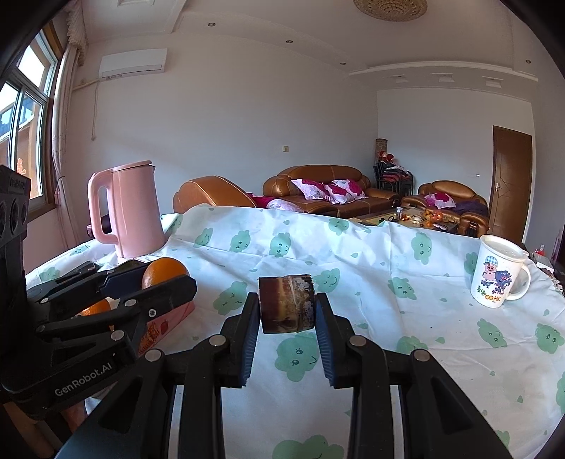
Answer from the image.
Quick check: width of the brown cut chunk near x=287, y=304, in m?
around 0.028 metres
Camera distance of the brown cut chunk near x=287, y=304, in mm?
around 109 millimetres
